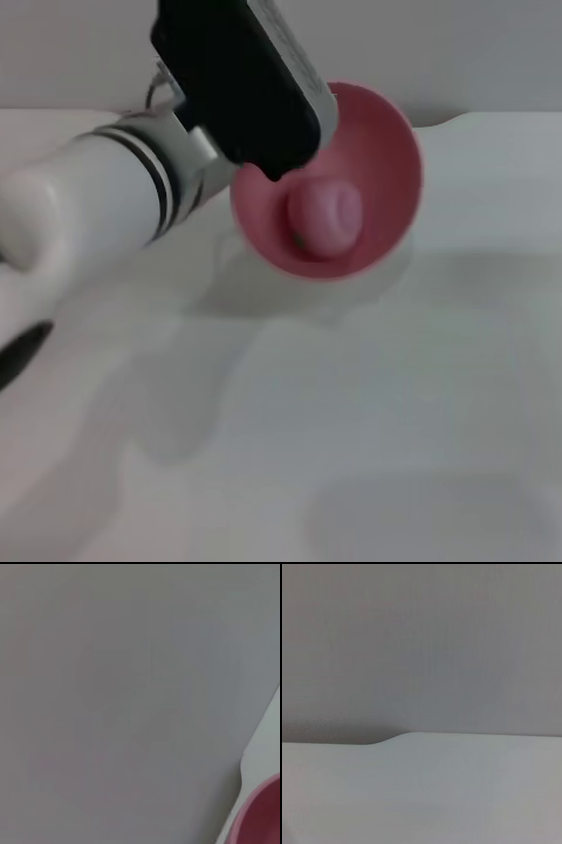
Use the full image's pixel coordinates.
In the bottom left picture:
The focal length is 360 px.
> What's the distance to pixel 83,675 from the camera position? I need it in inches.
About 14.5 inches
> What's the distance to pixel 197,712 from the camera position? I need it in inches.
About 18.7 inches
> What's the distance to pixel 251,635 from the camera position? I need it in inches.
About 21.4 inches
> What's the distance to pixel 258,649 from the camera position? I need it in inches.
About 21.8 inches
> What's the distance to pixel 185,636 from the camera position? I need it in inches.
About 18.0 inches
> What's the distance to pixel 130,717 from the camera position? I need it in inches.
About 16.0 inches
